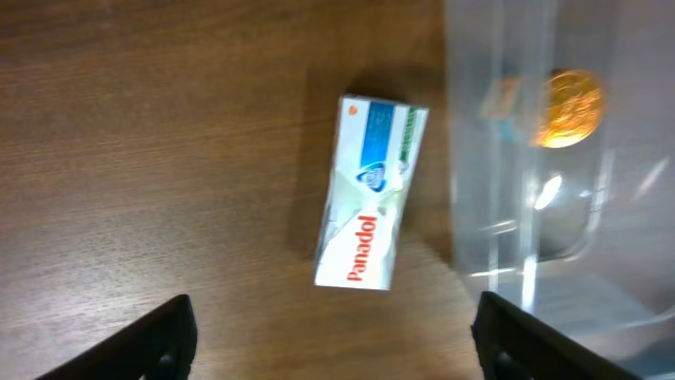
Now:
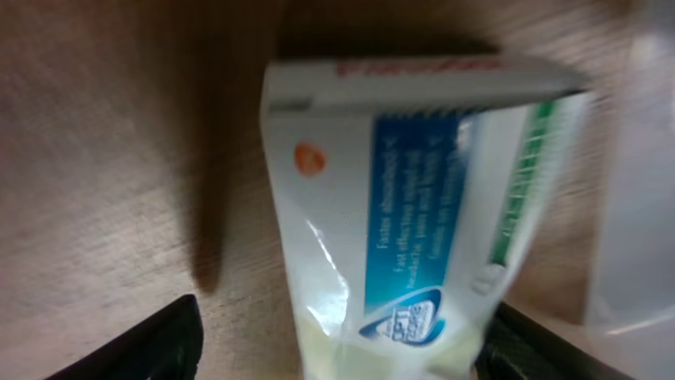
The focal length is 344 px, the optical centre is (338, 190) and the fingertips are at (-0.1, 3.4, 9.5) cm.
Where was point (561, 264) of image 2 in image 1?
[437, 218]
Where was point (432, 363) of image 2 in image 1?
[380, 204]
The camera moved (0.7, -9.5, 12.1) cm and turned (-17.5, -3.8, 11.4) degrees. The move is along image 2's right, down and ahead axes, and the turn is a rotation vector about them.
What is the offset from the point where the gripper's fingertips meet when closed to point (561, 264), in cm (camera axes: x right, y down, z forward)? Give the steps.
In image 1: (437, 218)
Lens distortion: small
With the camera's turn undone = (437, 218) rotated by (17.5, 3.8, -11.4) degrees = (459, 88)
Shift in y = 88 − 264 = -176 px
Pixels from centre = 88 − 190 = -102 px
Depth = (focal length × move down − pixels from centre × move ahead) / shift = (344 × (-9.5) − (-102) × 12.1) / (-176) = (-3268 − (-1234.2)) / (-176) = -2033.8 / (-176) = 11.6 cm
Right of the camera = (x − centre x) × depth / focal length = (561 − 338) × 11.6 / 344 = 7.5 cm
Down from the camera = (y − centre y) × depth / focal length = (264 − 190) × 11.6 / 344 = 2.5 cm
From the fingertips = (right, down, depth) − fingertips = (7.5, 2.5, 11.6) − (-0.1, 3.4, 9.5) = (7.6, -0.9, 2.1) cm
Between the fingers? no
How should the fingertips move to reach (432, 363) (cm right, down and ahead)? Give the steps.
In image 1: (380, 204)
Lens distortion: small
With the camera's turn undone = (380, 204) rotated by (17.5, 3.8, -11.4) degrees = (397, 85)
Shift in y = 85 − 363 = -278 px
Pixels from centre = 85 − 190 = -105 px
Depth = (focal length × move down − pixels from centre × move ahead) / shift = (344 × (-9.5) − (-105) × 12.1) / (-278) = (-3268 − (-1270.5)) / (-278) = -1997.5 / (-278) = 7.2 cm
Right of the camera = (x − centre x) × depth / focal length = (432 − 338) × 7.2 / 344 = 2.0 cm
Down from the camera = (y − centre y) × depth / focal length = (363 − 190) × 7.2 / 344 = 3.6 cm
From the fingertips = (right, down, depth) − fingertips = (2.0, 3.6, 7.2) − (-0.1, 3.4, 9.5) = (2.1, 0.2, -2.3) cm
Between the fingers? maybe
